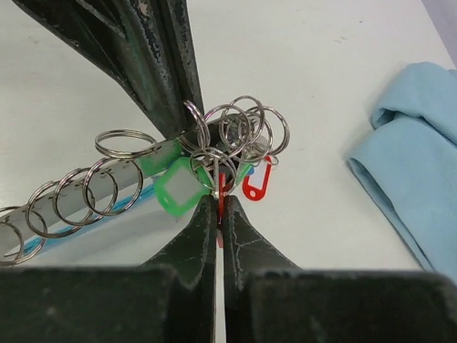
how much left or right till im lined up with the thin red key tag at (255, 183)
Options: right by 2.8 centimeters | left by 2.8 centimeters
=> right by 2.8 centimeters
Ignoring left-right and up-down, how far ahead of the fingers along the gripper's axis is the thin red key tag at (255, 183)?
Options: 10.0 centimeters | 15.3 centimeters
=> 10.0 centimeters
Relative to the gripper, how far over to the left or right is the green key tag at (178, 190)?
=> Left by 1.8 centimeters
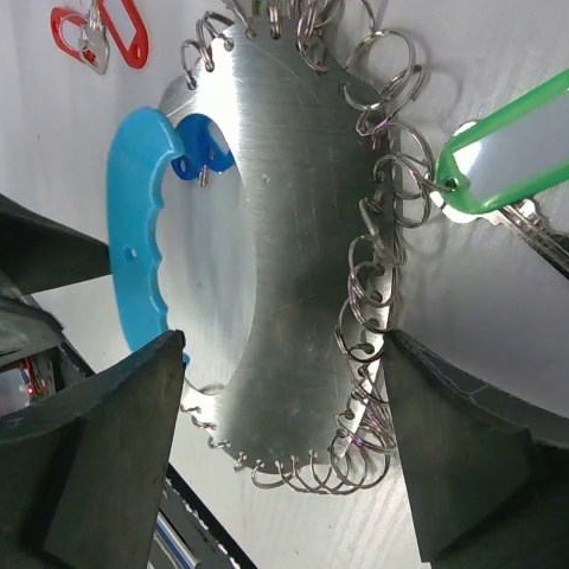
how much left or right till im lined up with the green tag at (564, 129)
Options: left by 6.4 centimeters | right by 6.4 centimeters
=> right by 6.4 centimeters
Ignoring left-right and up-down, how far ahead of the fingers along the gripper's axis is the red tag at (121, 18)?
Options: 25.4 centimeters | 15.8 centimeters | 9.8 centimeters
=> 15.8 centimeters
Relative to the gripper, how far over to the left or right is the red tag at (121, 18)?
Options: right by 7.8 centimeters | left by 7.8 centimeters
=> left by 7.8 centimeters
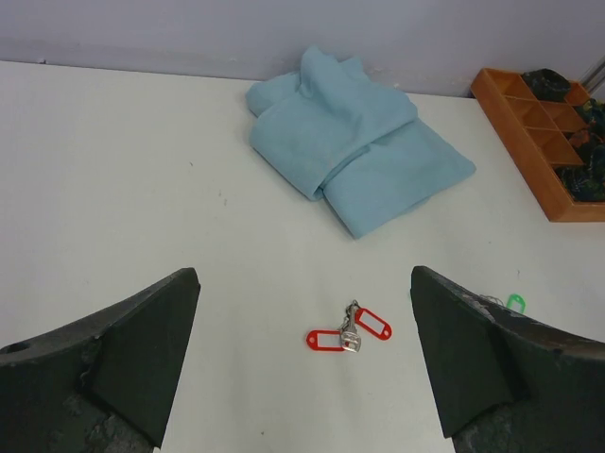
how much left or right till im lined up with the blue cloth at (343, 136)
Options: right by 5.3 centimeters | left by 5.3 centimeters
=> right by 5.3 centimeters
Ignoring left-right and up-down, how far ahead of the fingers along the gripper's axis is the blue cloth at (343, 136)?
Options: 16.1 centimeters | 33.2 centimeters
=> 33.2 centimeters
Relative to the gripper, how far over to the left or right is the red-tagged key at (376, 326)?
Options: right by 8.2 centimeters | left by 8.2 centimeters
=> right by 8.2 centimeters
